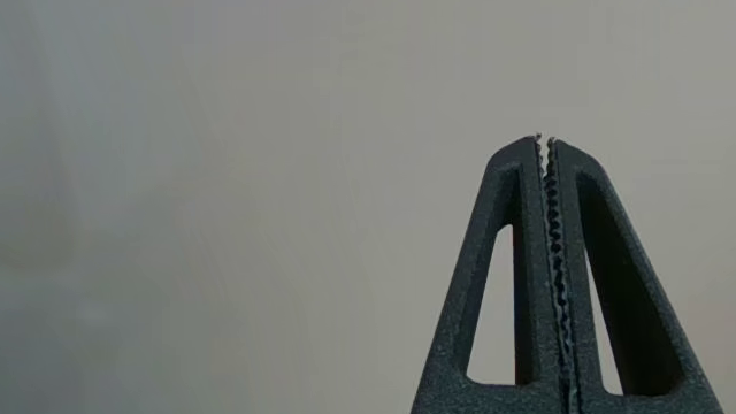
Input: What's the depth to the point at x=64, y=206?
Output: I'd estimate 56.0 centimeters.
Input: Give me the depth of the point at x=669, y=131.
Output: It's 49.8 centimeters away.
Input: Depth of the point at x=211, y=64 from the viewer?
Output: Somewhere near 46.8 centimeters.
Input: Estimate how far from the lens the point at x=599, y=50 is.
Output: Around 44.0 centimeters.
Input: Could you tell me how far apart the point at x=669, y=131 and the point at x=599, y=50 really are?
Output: 10.2 centimeters
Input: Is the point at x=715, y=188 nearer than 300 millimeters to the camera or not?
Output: no
